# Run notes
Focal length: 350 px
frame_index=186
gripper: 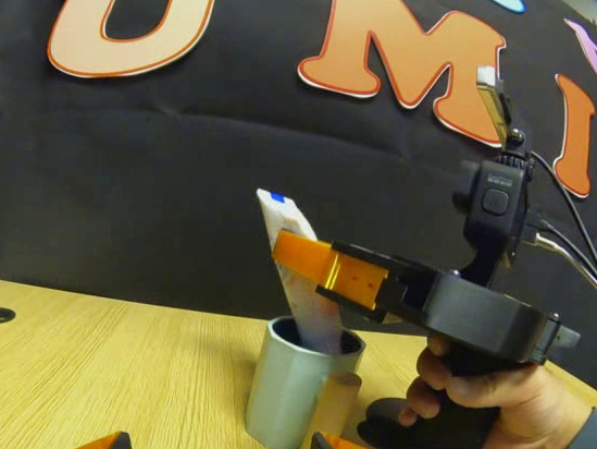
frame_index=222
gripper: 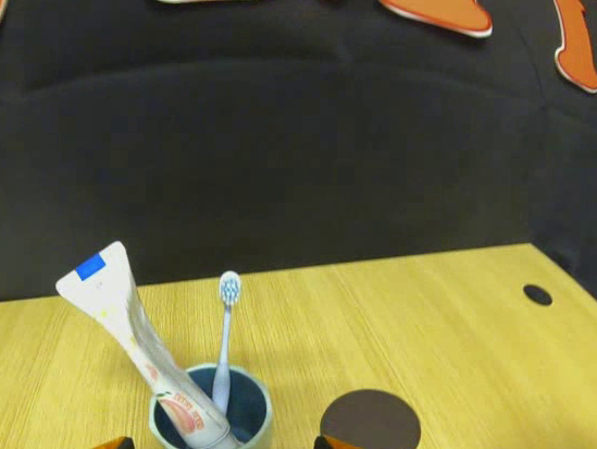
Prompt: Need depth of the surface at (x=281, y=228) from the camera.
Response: Roughly 47 centimeters from the viewpoint.

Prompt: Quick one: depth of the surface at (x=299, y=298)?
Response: 48 centimeters or so.

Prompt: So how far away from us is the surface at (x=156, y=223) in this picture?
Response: That's 41 centimeters.

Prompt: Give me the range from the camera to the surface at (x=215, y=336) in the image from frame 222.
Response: 40 centimeters.

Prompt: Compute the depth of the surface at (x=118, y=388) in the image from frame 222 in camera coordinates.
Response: Its depth is about 31 centimeters.

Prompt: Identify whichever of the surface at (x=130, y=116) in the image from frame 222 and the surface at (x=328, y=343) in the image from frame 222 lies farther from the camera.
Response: It's the surface at (x=328, y=343) in the image from frame 222.

